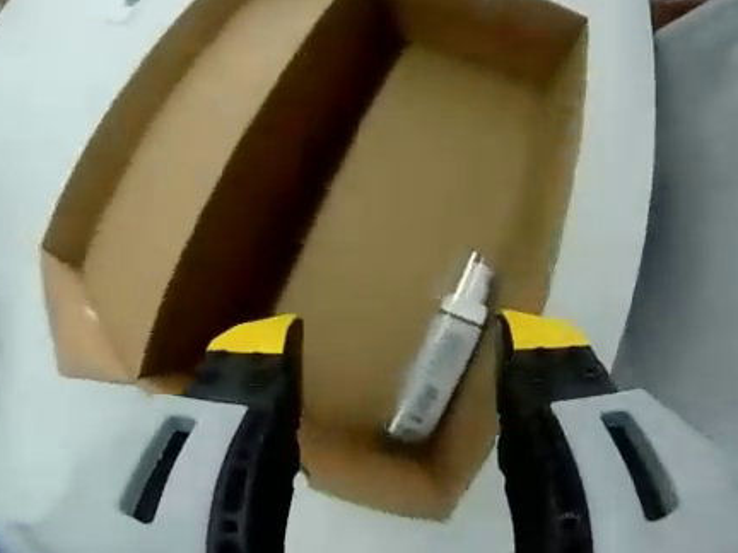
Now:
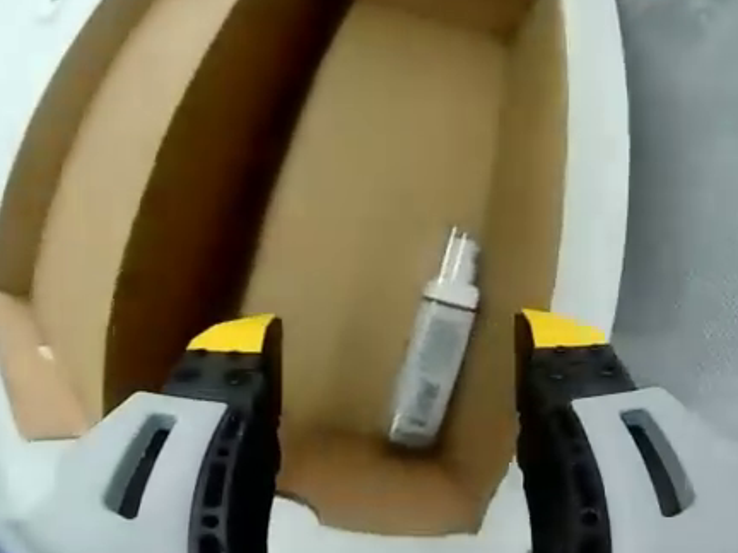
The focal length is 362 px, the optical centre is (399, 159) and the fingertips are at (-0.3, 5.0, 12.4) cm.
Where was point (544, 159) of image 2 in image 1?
[555, 199]
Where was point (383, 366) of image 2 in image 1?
[393, 367]
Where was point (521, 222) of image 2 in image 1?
[530, 252]
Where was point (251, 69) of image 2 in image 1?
[313, 97]
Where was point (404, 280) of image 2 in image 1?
[424, 293]
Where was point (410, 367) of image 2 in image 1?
[417, 371]
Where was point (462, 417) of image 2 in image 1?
[456, 419]
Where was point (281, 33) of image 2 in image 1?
[340, 68]
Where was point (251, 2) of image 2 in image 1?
[316, 41]
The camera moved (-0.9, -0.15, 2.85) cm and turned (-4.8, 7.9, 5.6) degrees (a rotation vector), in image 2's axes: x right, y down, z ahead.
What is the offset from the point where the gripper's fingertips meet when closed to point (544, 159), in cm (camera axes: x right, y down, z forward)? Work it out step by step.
In image 1: (555, 199)
Lens distortion: too large to triangulate
Depth by eye ≈ 15.2 cm
Right of the camera ≈ 6.5 cm
Down from the camera ≈ 0.0 cm
Offset = (right, down, depth) − fingertips = (6.5, 0.0, 15.2) − (-0.3, 5.0, 12.4) = (6.8, -5.0, 2.8) cm
Between the fingers? no
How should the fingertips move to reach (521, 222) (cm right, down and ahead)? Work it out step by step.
In image 1: (530, 252)
Lens distortion: too large to triangulate
Depth by eye ≈ 15.7 cm
Right of the camera ≈ 5.6 cm
Down from the camera ≈ 2.9 cm
Offset = (right, down, depth) − fingertips = (5.6, 2.9, 15.7) − (-0.3, 5.0, 12.4) = (5.9, -2.1, 3.3) cm
Between the fingers? no
